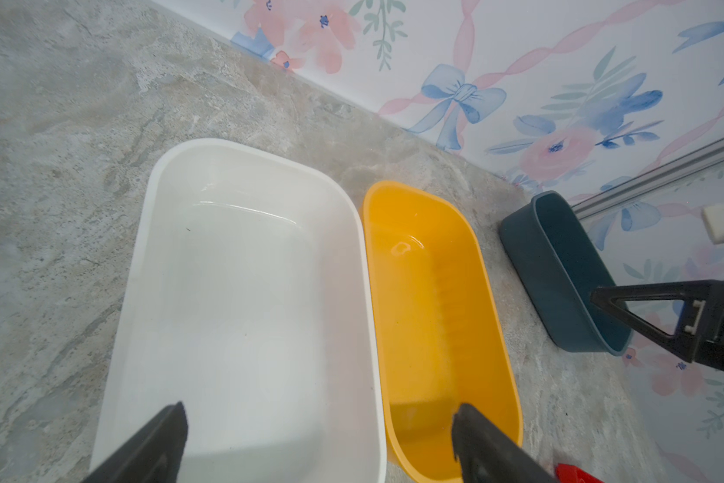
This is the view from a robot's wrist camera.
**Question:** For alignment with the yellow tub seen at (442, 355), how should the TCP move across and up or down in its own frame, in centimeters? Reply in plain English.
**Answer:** The alignment correction needed for the yellow tub seen at (442, 355) in the tool frame is 14.4 centimeters to the right and 16.0 centimeters down.

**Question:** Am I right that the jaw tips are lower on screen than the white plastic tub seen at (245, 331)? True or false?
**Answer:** True.

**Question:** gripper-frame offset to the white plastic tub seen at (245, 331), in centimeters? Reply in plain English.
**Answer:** The fingertips will meet the white plastic tub seen at (245, 331) after a gripper-frame move of 5.8 centimeters to the left, 7.4 centimeters down and 12.6 centimeters forward.

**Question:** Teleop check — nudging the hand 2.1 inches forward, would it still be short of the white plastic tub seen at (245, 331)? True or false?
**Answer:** True.

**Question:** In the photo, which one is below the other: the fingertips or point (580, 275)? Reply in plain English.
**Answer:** The fingertips appear below point (580, 275) in the photo.

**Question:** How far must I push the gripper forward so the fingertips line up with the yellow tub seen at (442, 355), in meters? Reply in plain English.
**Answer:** Along the gripper's pointing direction, the yellow tub seen at (442, 355) lies ahead of the fingertips by 0.185 meters.

